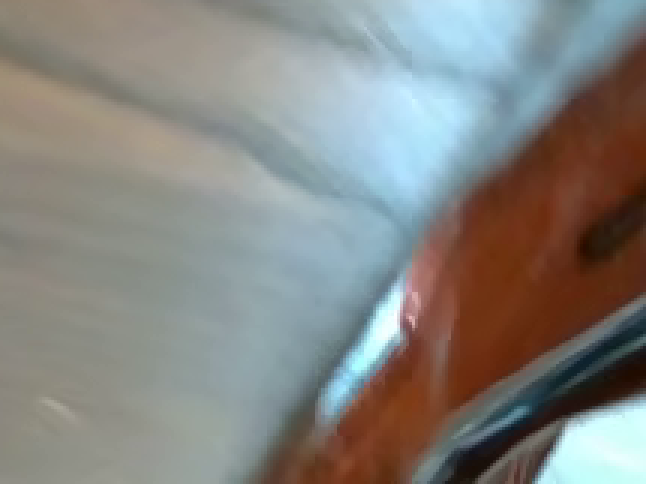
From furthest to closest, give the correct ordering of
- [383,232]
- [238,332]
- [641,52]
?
[238,332], [383,232], [641,52]

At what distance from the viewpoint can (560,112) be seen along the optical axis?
10.3 cm

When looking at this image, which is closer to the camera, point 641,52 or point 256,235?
point 641,52

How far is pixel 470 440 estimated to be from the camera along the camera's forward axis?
0.133m

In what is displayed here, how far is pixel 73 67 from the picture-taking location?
0.128 m

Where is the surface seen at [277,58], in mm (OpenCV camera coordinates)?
(-5, -21, 114)

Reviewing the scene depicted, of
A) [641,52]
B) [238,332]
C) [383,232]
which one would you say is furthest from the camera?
[238,332]

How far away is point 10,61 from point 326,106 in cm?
4.6

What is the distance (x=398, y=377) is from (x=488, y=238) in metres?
0.028

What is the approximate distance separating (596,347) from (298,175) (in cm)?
4.2

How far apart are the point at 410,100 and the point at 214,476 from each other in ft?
0.276

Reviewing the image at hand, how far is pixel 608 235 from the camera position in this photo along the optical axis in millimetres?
108

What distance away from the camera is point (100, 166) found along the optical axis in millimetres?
136

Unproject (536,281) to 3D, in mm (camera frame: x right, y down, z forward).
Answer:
(26, 5, 115)

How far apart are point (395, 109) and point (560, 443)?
51 mm

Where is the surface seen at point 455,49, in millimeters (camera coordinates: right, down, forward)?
(14, -21, 104)

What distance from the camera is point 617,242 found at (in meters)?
0.108

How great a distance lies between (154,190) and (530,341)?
5.4 centimetres

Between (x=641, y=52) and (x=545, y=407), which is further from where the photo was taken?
(x=545, y=407)

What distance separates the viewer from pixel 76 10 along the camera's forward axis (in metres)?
0.123

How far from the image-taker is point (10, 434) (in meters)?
0.186

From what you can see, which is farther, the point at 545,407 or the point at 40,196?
the point at 40,196

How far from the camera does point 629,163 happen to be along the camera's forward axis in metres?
0.102
